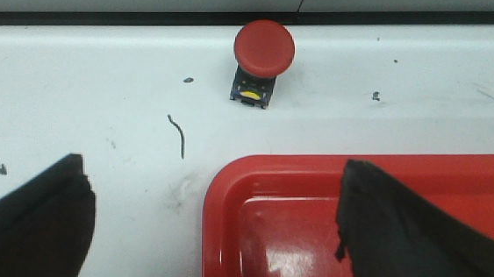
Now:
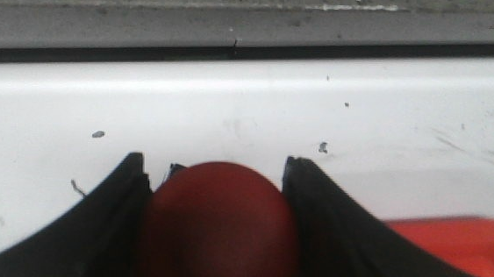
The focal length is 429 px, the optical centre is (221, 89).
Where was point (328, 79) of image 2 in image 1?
[379, 40]
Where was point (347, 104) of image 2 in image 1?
[395, 61]
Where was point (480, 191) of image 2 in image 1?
out of view
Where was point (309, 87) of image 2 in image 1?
[361, 47]
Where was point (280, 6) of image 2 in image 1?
out of view
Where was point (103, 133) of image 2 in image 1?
[192, 79]
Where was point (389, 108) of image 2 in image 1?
[432, 64]
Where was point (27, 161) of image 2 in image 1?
[136, 98]
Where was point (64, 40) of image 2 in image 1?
[169, 0]
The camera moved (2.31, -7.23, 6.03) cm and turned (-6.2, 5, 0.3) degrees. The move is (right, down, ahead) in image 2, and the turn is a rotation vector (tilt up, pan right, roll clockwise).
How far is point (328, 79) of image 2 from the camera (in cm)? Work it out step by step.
In image 1: (379, 40)
Lens distortion: small
Without the rotation = (379, 40) rotated by (6.2, -5, -0.3) degrees = (340, -7)
Disparity in y = -7 − 79 = -86 px
Pixels from centre = -7 − 89 = -96 px
Depth = (focal length × move down − pixels from centre × move ahead) / disparity = (429 × (-7.23) − (-96) × 6.03) / (-86) = (-3101.67 − (-578.88)) / (-86) = -2522.79 / (-86) = 29.3 cm
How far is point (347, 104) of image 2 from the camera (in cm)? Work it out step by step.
In image 1: (395, 61)
Lens distortion: small
Without the rotation = (395, 61) rotated by (6.2, -5, -0.3) degrees = (354, 15)
Disparity in y = 15 − 104 = -89 px
Pixels from centre = 15 − 89 = -74 px
Depth = (focal length × move down − pixels from centre × move ahead) / disparity = (429 × (-7.23) − (-74) × 6.03) / (-89) = (-3101.67 − (-446.22)) / (-89) = -2655.45 / (-89) = 29.8 cm
